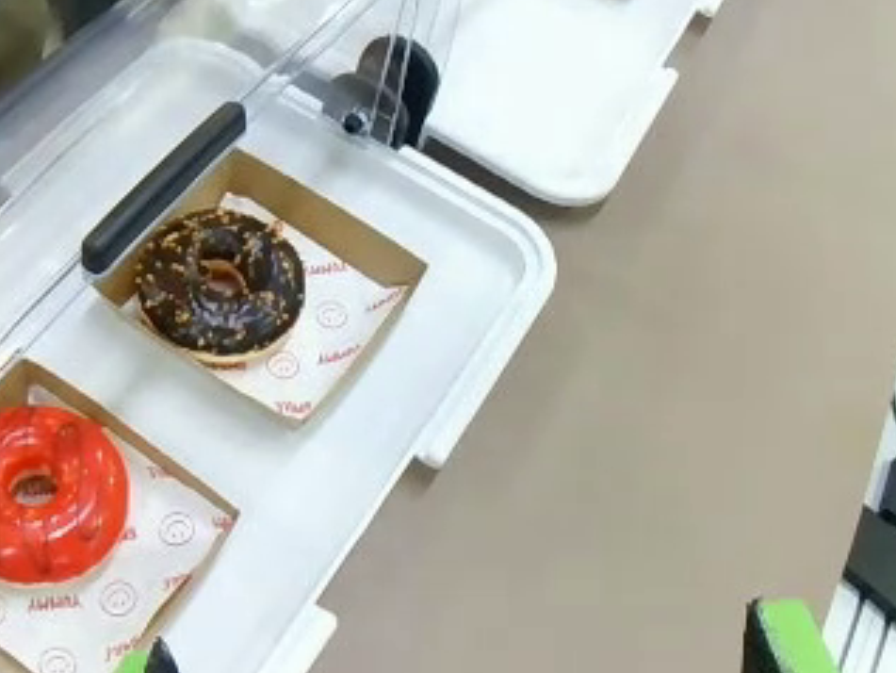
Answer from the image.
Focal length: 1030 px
If this photo were flipped top-to-bottom, would the chocolate donut near <219, 278> appear to the right or left of the red glazed donut near <38, 476>?
Right
If this photo were flipped horizontally, left to right, would the chocolate donut near <219, 278> be on the right or left side of the red glazed donut near <38, 476>?
Left
